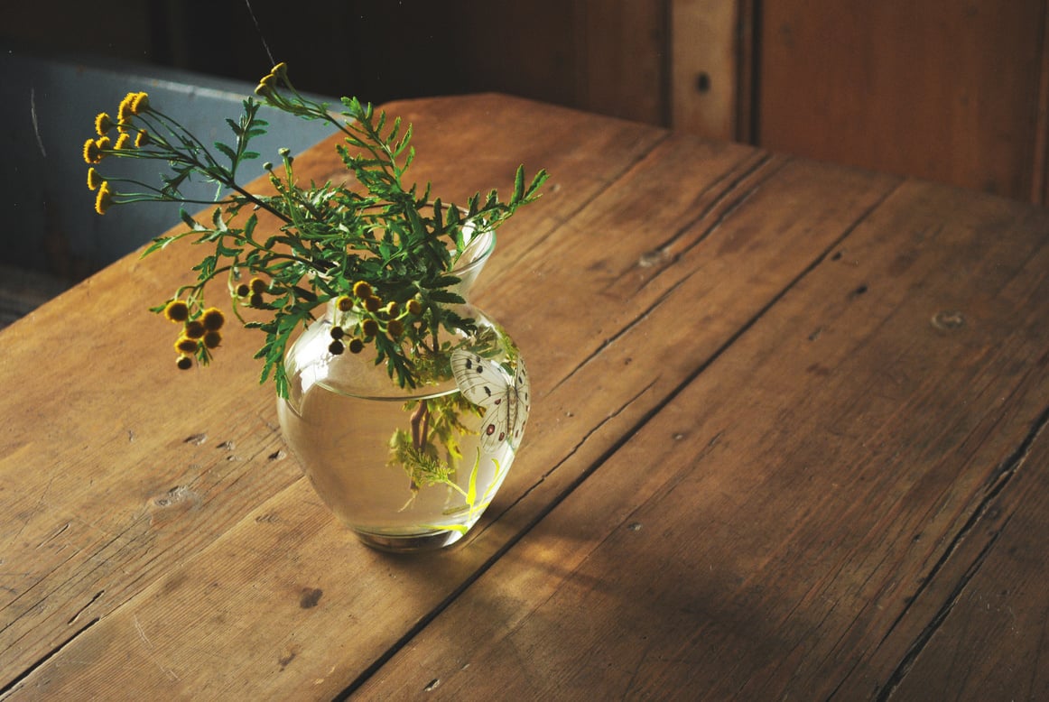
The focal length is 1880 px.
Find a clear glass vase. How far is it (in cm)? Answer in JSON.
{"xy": [409, 429], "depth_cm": 92.4}
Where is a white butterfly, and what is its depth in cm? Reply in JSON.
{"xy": [494, 397], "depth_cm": 94.0}
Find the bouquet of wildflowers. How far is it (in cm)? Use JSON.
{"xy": [310, 235], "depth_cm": 89.7}
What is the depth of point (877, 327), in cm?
119.7
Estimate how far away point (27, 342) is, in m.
1.20
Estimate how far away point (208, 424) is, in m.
1.11
